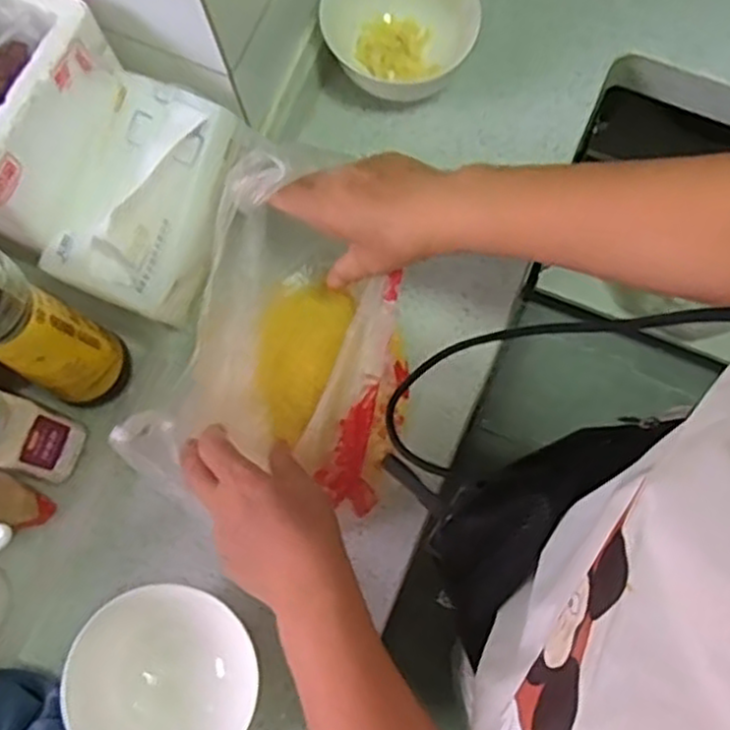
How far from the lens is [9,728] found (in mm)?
513

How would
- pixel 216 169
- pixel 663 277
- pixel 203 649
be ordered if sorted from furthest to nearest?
pixel 216 169
pixel 203 649
pixel 663 277

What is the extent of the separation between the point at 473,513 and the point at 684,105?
49.0 cm

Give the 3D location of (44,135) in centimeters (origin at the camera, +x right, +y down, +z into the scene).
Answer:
(-22.0, -15.7, 55.4)

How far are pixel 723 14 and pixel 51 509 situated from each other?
71.2cm

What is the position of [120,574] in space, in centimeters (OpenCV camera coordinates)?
(-18.7, 16.2, 57.9)

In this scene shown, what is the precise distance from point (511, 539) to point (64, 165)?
0.40 meters

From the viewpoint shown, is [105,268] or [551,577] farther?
[105,268]

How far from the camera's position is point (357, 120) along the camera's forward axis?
676 mm

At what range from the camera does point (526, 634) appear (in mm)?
383

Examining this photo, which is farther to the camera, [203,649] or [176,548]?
[176,548]

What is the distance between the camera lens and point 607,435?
1.555ft

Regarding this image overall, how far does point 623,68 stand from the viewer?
2.275 feet

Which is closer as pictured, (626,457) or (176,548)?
(626,457)

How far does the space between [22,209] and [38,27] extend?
12.8 cm

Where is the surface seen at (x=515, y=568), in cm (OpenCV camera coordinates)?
(9.0, 12.2, 43.2)

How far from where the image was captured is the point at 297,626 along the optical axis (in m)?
0.41

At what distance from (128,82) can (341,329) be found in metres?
0.23

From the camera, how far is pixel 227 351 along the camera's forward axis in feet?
1.75

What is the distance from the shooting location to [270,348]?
55.9 cm

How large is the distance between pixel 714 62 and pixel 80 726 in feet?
2.40

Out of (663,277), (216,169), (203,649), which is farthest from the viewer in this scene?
(216,169)

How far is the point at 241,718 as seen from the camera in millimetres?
479
